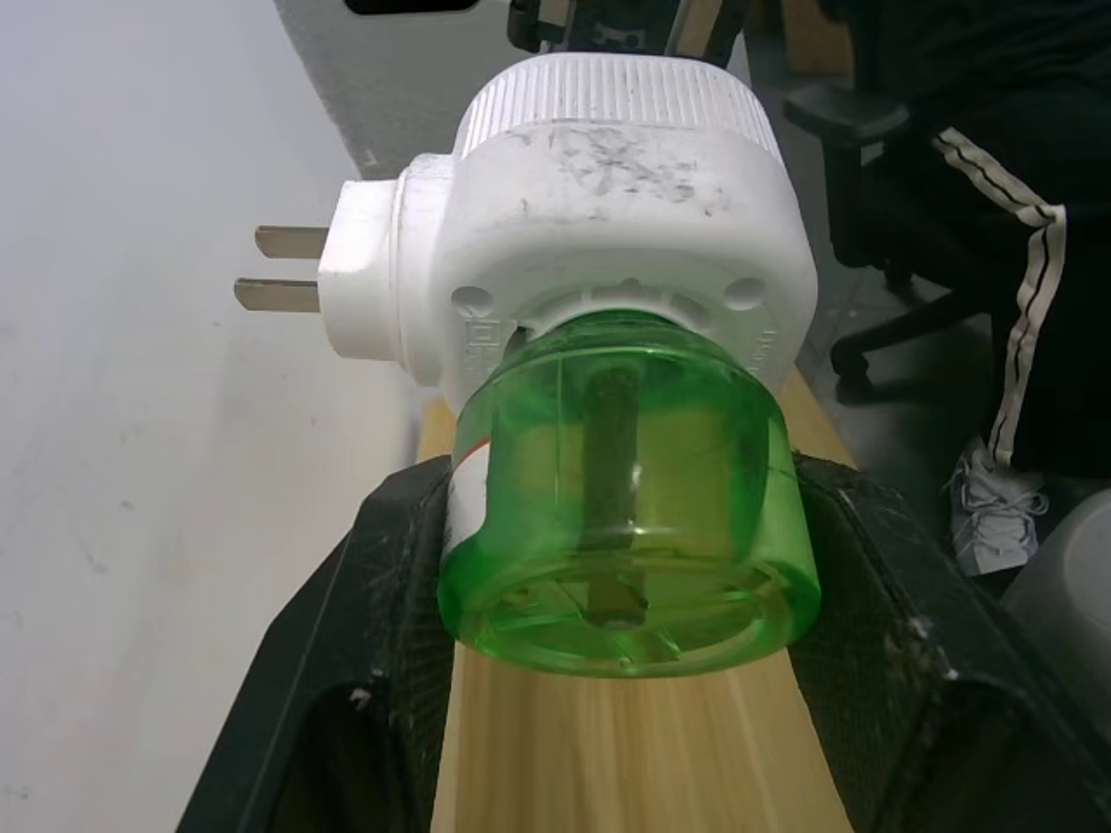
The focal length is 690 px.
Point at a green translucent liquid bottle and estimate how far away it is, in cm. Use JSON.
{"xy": [627, 538], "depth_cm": 6.2}
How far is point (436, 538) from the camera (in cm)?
7.5
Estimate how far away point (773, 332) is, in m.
0.09
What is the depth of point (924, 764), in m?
0.06
